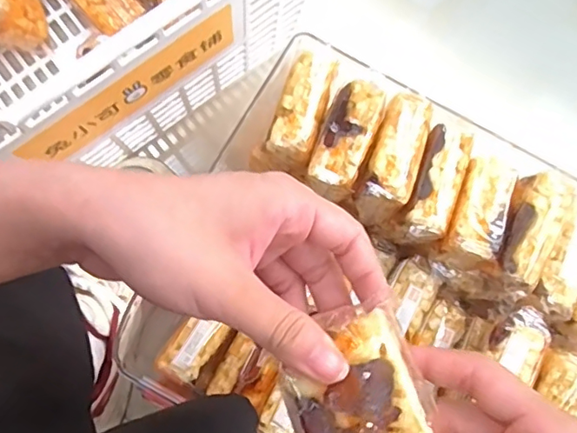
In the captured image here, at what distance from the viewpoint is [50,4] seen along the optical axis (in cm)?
54.2

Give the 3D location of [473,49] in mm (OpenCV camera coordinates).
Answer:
(194, -176, 563)

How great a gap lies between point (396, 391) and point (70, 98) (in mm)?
263

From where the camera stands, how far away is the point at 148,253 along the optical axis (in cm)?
19.0

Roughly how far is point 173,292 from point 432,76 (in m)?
0.433

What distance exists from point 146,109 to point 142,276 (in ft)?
0.868

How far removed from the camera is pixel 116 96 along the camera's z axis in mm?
376

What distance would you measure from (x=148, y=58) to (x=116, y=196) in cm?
19.3

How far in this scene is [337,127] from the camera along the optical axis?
0.373 m

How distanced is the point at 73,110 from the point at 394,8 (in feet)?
1.171

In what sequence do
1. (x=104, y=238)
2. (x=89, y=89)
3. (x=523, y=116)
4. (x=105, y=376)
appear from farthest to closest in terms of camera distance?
(x=523, y=116) > (x=105, y=376) > (x=89, y=89) > (x=104, y=238)

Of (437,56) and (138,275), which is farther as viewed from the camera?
(437,56)

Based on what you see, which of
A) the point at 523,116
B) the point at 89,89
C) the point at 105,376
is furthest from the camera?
the point at 523,116

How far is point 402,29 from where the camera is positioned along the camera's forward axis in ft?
1.823

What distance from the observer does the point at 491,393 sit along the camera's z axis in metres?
0.210

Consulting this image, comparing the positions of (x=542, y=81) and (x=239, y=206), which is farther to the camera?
(x=542, y=81)

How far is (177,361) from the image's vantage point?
0.392m

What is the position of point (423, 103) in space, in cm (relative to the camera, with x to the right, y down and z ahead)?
(9.5, -7.9, 37.8)

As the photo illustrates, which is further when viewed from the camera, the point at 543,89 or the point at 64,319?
the point at 543,89

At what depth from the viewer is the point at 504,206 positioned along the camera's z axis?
36.7cm

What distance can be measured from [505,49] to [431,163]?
0.268 meters

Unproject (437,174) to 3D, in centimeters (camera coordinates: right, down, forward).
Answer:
(10.4, -2.9, 37.5)

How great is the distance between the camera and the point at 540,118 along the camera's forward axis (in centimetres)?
54.1
